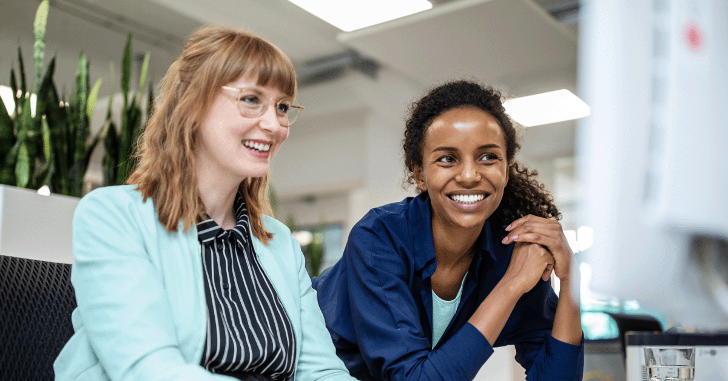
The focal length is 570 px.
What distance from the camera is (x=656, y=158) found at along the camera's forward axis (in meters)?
0.43

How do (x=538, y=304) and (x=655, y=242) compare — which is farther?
(x=538, y=304)

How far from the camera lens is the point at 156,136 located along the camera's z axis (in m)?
1.15

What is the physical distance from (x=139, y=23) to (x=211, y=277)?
4796mm

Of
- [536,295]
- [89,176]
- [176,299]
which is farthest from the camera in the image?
[89,176]

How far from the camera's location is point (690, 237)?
0.45 meters

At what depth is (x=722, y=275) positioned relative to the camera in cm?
46

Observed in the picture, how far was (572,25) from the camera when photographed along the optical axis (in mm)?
4980

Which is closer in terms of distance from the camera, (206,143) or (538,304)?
(206,143)

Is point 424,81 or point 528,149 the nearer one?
point 424,81

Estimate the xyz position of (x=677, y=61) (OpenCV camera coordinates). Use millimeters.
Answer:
(236, -97, 429)

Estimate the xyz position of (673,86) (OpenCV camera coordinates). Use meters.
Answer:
(0.23, -0.08, 0.43)

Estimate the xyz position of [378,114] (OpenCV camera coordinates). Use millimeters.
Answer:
(174, -882, 6637)

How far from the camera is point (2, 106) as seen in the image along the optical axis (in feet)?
7.86

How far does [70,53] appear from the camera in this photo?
5664 millimetres

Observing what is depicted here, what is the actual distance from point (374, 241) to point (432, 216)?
0.72ft

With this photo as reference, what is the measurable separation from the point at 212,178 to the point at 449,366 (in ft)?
2.06

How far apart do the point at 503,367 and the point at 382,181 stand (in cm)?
375

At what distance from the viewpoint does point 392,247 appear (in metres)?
1.41

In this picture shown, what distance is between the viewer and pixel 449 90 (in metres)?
1.54

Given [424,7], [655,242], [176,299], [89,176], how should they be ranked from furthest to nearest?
[89,176] → [424,7] → [176,299] → [655,242]

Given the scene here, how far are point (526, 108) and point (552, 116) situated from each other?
0.37 meters

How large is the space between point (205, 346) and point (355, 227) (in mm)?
573
